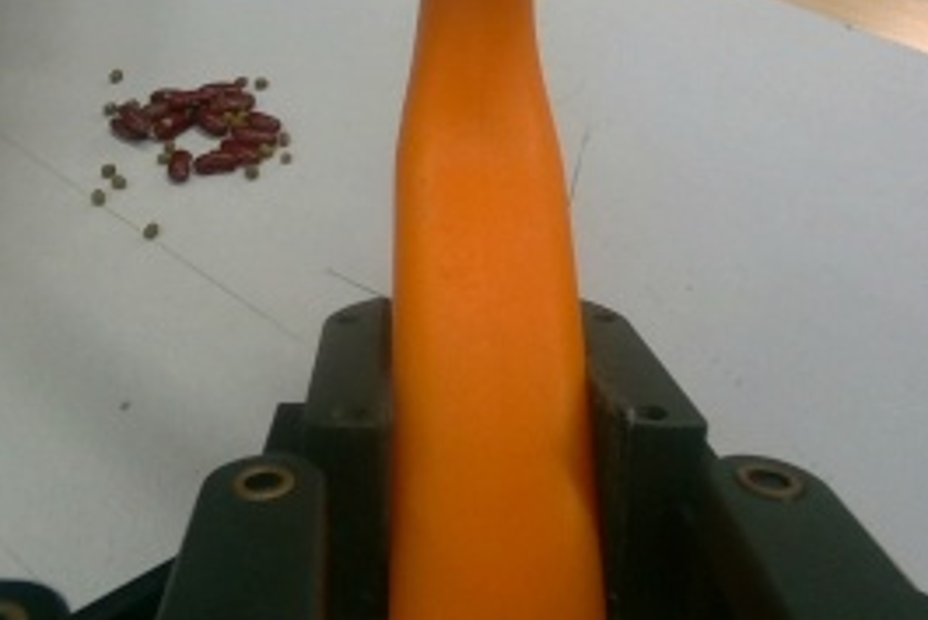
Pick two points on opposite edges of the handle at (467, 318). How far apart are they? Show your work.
True span ≈ 2.2 cm
Opposite edges: (393, 318), (579, 318)
Apparent span = 579 - 393 = 186 px
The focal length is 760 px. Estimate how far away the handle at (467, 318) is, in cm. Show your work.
Depth = focal length * true span / apparent span = 760 * 2.2 / 186 = 9.0 cm
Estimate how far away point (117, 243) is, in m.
0.246
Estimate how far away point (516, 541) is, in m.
0.077
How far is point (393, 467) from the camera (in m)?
0.083
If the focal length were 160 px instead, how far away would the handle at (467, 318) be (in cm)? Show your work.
Depth = focal length * true span / apparent span = 160 * 2.2 / 186 = 1.9 cm
